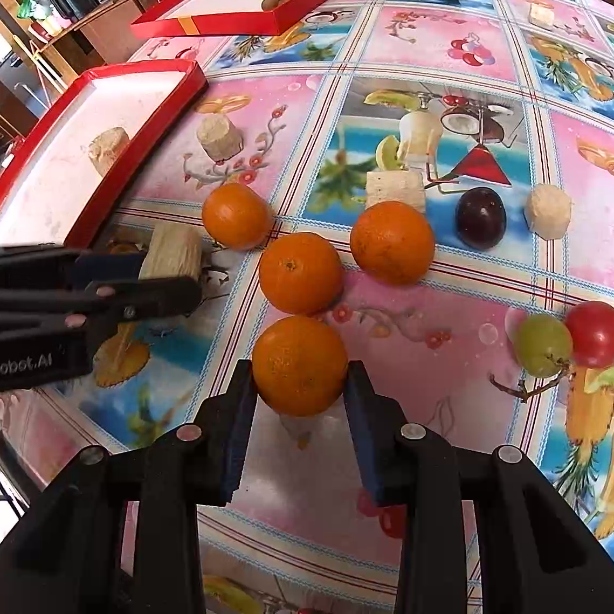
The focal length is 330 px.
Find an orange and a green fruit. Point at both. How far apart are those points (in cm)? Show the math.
Orange: pixel (299, 357), depth ≈ 10.6 cm
Green fruit: pixel (542, 340), depth ≈ 10.2 cm
Difference in the image plane ≈ 9.4 cm
Depth difference = 10.6 - 10.2 = 0.4 cm
Total distance = sqrt(difference in the image plane^2 + depth difference^2) = sqrt(9.4^2 + 0.4^2) = 9.4 cm
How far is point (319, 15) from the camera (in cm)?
26.2
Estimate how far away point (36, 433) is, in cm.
16.6
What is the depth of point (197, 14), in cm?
32.7
